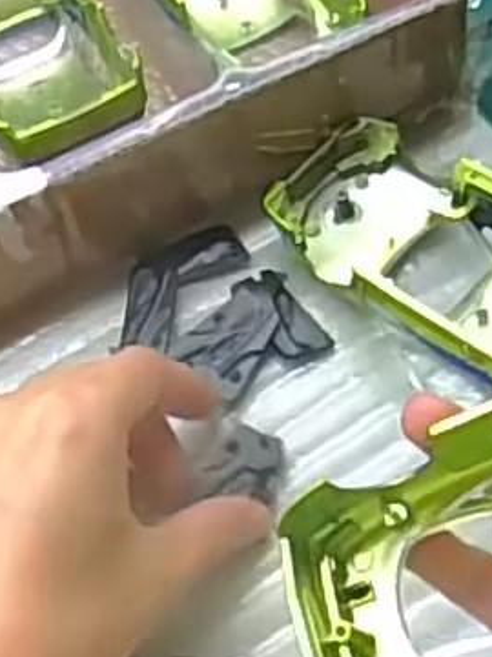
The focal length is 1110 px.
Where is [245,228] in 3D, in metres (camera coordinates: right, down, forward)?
(0.000, -0.034, 0.369)

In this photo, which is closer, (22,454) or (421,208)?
(22,454)

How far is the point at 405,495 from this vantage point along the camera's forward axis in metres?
0.240

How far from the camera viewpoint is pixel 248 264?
0.357m

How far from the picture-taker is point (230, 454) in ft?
1.061

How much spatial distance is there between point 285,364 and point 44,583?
0.398 feet

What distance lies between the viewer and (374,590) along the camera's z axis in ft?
0.784

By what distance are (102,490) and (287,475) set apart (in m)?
0.078

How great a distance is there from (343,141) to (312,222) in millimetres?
29

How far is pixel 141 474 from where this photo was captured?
0.316 meters

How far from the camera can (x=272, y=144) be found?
0.362 m

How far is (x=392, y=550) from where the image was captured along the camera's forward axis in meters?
0.241

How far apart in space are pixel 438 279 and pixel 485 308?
0.71 inches

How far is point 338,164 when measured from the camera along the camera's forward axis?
36.4 cm

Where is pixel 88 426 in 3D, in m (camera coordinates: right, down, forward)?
(-0.037, 0.023, 0.260)

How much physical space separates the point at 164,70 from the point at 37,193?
0.094m

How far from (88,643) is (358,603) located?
0.198 feet

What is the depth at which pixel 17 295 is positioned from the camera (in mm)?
342

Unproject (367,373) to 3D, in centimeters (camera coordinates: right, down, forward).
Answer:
(3.6, 1.3, 33.8)
